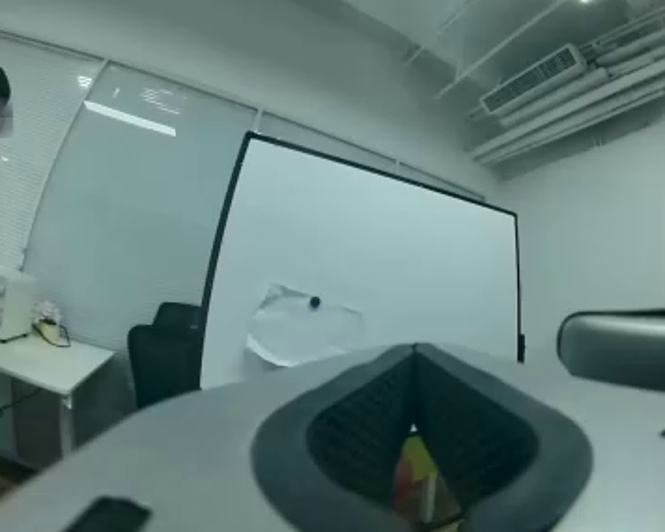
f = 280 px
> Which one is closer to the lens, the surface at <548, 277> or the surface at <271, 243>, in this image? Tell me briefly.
The surface at <271, 243> is nearer.
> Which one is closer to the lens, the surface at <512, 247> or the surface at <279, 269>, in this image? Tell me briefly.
The surface at <279, 269> is nearer.
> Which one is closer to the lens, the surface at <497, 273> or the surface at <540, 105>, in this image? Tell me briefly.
The surface at <497, 273> is nearer.
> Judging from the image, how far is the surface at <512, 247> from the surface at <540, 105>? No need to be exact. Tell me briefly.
It comes to 139 centimetres.
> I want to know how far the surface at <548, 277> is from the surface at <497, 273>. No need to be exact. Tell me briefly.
Straight line: 148 centimetres.
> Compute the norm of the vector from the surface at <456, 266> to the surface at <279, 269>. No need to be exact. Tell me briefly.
61 centimetres
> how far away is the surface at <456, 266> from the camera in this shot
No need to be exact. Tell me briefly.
Roughly 95 centimetres from the viewpoint.
